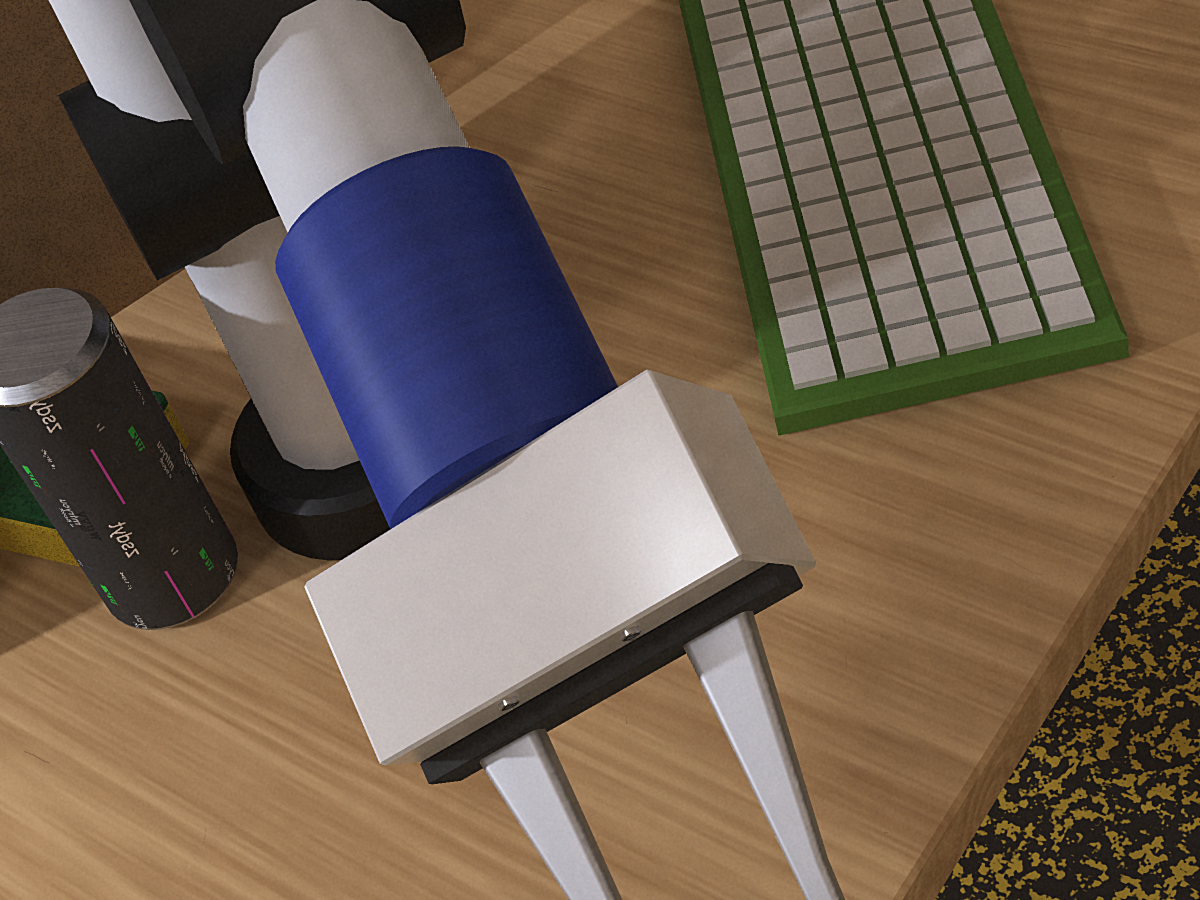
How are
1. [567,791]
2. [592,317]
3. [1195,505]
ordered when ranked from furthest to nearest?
[1195,505], [592,317], [567,791]

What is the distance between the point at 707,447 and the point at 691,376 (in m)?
0.330

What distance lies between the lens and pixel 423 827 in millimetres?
677

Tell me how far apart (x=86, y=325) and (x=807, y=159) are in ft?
1.002

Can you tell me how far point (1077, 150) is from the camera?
0.820m

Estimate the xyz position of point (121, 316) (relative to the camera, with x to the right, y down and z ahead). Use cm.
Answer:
(-20.6, -5.7, 87.7)

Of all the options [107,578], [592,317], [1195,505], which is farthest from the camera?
[1195,505]

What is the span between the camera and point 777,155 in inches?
32.68

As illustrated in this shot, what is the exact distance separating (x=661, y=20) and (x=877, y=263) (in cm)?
21.3

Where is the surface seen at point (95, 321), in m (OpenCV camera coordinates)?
(-0.166, -0.042, 0.672)

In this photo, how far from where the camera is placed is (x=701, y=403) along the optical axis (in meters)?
0.469

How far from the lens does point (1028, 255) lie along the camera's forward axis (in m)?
0.765

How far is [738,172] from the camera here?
2.733 ft

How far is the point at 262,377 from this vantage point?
70.9cm

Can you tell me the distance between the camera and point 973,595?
691mm

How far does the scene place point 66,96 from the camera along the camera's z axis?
63.6 centimetres

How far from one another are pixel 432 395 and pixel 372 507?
27.8 cm

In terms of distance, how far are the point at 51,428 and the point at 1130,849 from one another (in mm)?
896

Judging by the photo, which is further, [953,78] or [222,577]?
[953,78]

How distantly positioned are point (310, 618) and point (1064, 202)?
326 mm

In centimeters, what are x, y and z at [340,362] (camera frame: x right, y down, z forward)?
(-6.1, -2.1, 48.0)

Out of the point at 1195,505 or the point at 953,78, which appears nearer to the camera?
the point at 953,78
